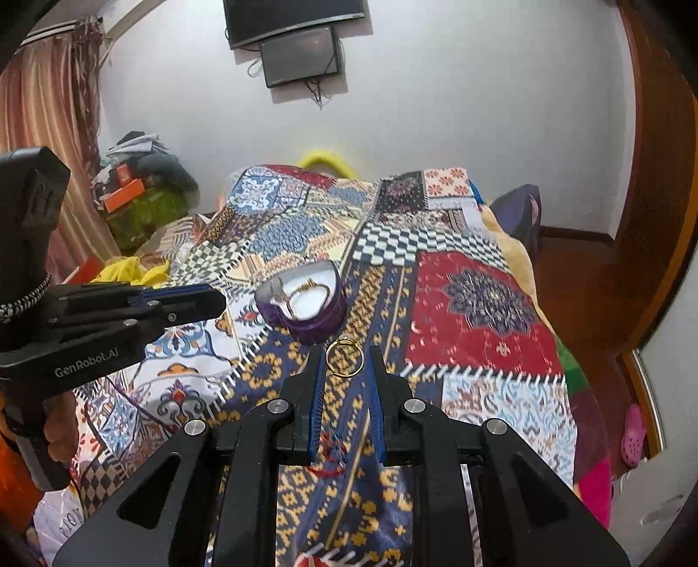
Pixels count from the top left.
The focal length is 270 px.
Prompt: Give me the depth of pixel 251,349.
Response: 27.1 cm

Prompt: Distance of pixel 456,162 from the lens?
Response: 124.0 cm

Prompt: Determine the distance from pixel 251,349 to pixel 456,162.
Response: 141.8 cm

Prompt: Tell me the distance between the camera and pixel 277,97.
Response: 116.1 cm

Prompt: nearer the camera? pixel 289,318 or pixel 156,440
Response: pixel 156,440

Prompt: farther from camera: pixel 148,190 or pixel 408,507?
Response: pixel 148,190

